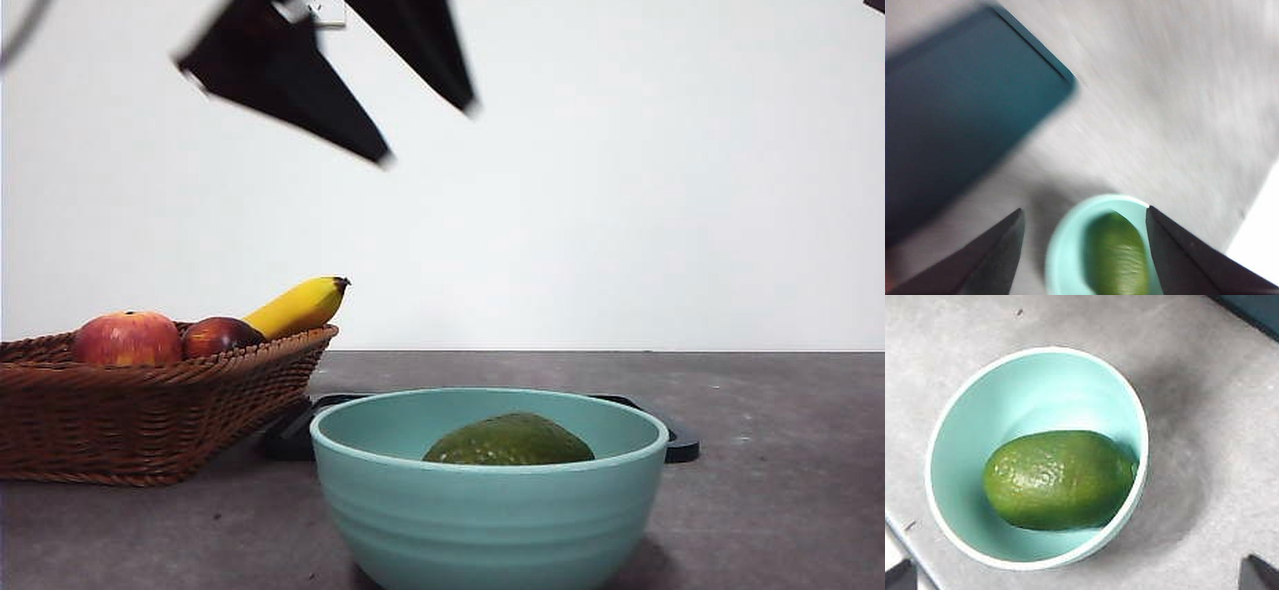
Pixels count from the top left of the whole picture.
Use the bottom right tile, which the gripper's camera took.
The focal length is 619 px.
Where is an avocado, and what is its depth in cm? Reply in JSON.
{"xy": [1060, 481], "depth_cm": 30.8}
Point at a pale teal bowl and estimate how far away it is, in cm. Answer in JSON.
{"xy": [972, 446], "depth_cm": 35.2}
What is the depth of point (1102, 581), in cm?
33.7
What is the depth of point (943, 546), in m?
0.371
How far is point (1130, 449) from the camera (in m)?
0.336
